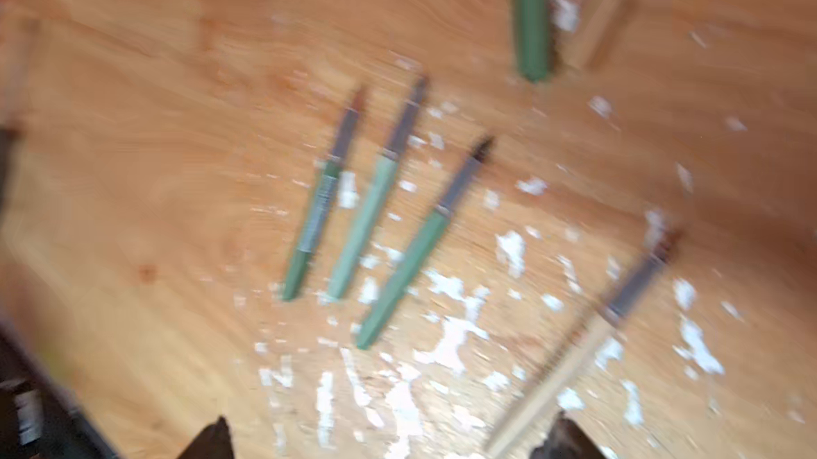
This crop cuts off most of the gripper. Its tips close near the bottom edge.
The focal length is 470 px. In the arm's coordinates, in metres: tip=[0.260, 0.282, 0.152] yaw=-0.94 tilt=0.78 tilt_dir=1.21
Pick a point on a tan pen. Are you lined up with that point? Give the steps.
Tan pen: at (582, 346)
Where the gripper would land if it went straight down: (535, 348)
Error right in the image: about 0.020 m
Error up in the image: about 0.002 m
Image right, in the arm's axes = (cos(yaw), sin(yaw)) = (cos(-0.94), sin(-0.94)) = (0.590, -0.808)
Image up, in the arm's axes = (-sin(yaw), cos(yaw)) = (0.808, 0.590)
Move = error right * image right + error up * image up = 0.020 * (0.590, -0.808) + 0.002 * (0.808, 0.590) = (0.013, -0.015) m
Goal = tip + move = (0.260, 0.282) + (0.013, -0.015) = (0.273, 0.267) m
Length of the move = sqrt(0.013^2 + (-0.015)^2) = 0.01985 m
Lined up (within 0.02 m)? 0.01985 < 0.02, so yes
